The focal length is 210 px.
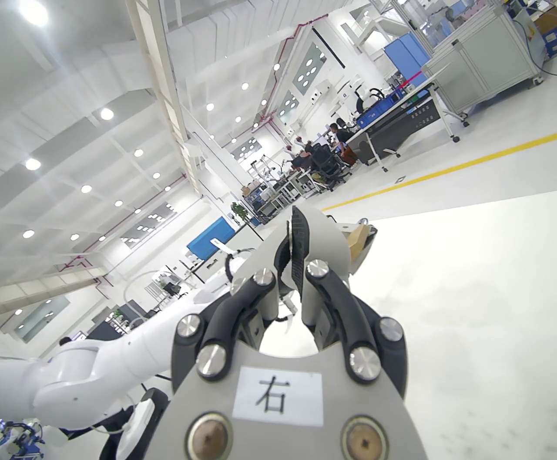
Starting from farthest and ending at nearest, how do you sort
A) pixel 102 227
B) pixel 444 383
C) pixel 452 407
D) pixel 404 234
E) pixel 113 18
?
pixel 102 227 → pixel 113 18 → pixel 404 234 → pixel 444 383 → pixel 452 407

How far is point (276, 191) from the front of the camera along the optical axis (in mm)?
6302

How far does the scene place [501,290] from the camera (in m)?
0.232

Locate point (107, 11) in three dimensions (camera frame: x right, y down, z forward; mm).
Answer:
(-2100, -2500, 2181)

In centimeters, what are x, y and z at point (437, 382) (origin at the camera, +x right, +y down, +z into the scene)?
(17.4, 18.2, 21.4)

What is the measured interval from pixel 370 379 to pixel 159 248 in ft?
22.438

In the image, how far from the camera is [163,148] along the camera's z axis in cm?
492.2

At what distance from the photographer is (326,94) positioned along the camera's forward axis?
17.742ft

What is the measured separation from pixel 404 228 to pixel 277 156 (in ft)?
20.421

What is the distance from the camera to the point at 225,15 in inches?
123.77

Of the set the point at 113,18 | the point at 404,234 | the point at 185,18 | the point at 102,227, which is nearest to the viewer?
the point at 404,234

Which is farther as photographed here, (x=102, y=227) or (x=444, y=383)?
(x=102, y=227)

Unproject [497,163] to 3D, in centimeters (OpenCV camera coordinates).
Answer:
(160.2, -41.0, 144.1)

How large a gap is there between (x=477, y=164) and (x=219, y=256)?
2431 mm

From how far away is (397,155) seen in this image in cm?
328.9

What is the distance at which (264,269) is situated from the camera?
0.294 feet

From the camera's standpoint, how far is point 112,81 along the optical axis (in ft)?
9.064

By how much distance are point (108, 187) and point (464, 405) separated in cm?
594.9

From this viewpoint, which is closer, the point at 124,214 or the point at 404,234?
the point at 404,234

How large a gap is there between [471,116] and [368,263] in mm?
3145

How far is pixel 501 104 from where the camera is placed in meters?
2.018

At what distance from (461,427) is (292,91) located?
23.641ft
